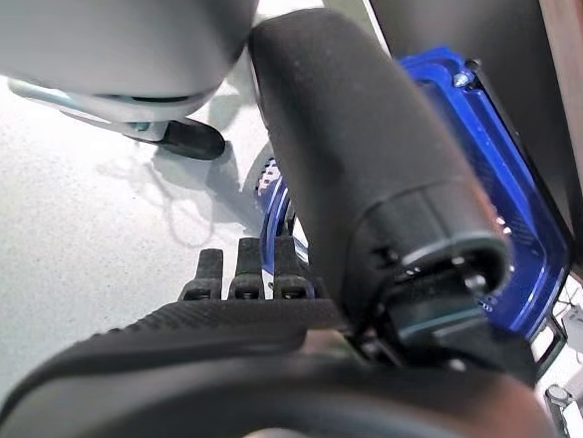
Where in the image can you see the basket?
[504,196]

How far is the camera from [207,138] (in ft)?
1.714

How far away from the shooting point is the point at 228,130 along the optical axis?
1.873 ft

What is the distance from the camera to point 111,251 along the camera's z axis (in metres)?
0.544

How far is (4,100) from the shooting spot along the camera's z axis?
17.89 inches

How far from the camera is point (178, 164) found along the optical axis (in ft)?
1.814

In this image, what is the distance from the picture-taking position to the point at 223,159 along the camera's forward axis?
57.8cm

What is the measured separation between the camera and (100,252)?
53.8cm
